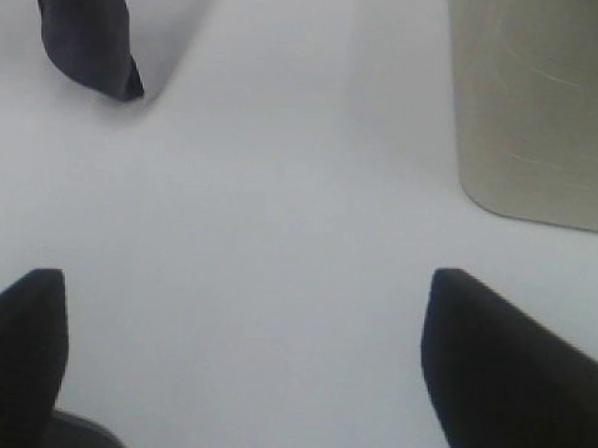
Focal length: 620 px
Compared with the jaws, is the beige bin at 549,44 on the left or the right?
right
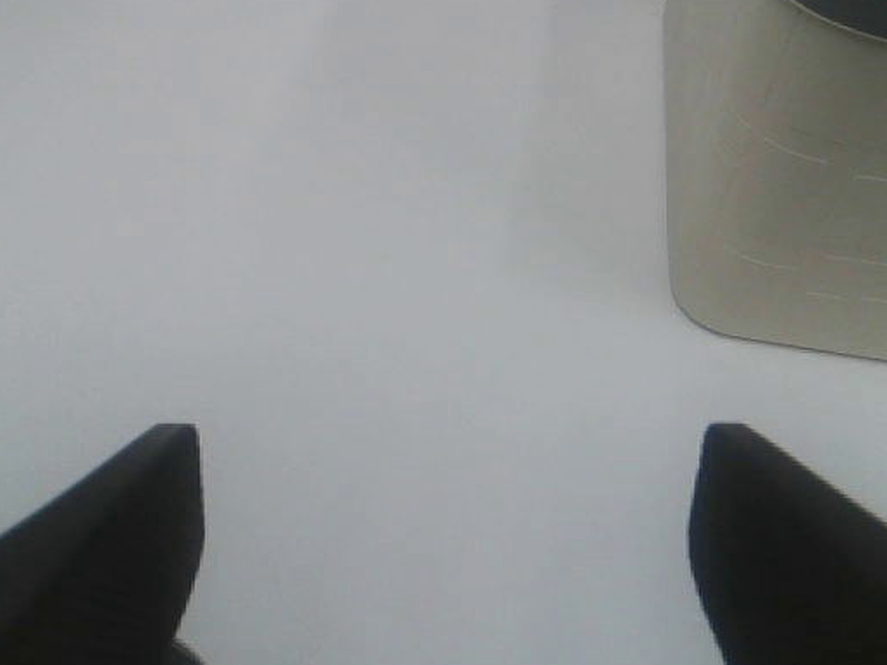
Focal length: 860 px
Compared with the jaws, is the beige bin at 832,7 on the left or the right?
right
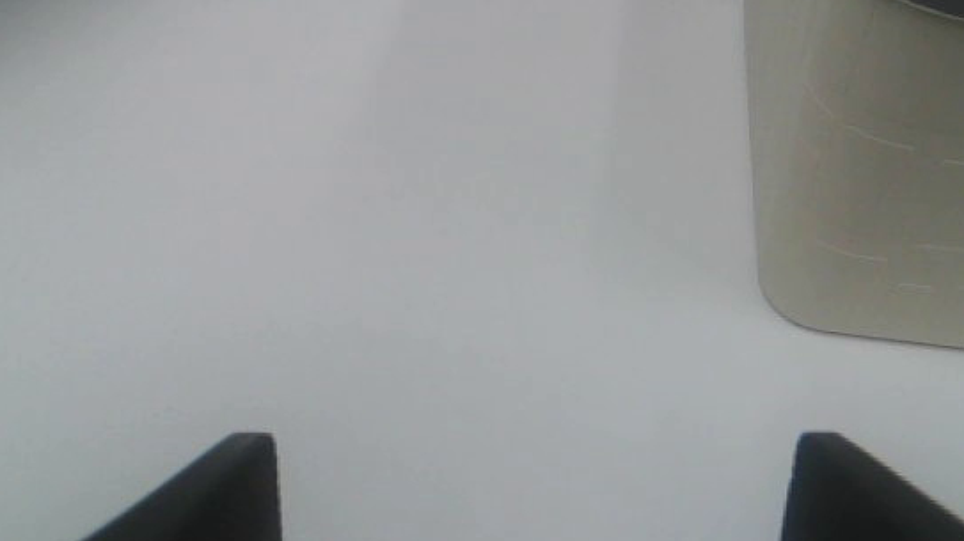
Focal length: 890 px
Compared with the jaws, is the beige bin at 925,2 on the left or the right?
right
